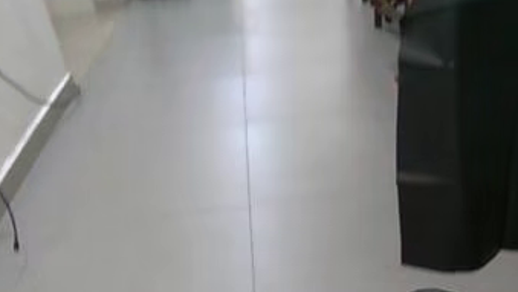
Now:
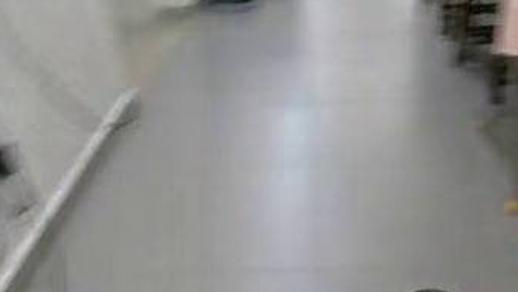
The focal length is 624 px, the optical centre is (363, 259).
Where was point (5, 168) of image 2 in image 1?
out of view
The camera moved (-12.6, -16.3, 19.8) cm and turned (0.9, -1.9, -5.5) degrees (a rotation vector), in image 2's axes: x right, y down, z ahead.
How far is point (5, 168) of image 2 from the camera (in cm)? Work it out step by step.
Same point in image 1: out of view, so can't triangulate
Estimated depth ≈ 120.3 cm
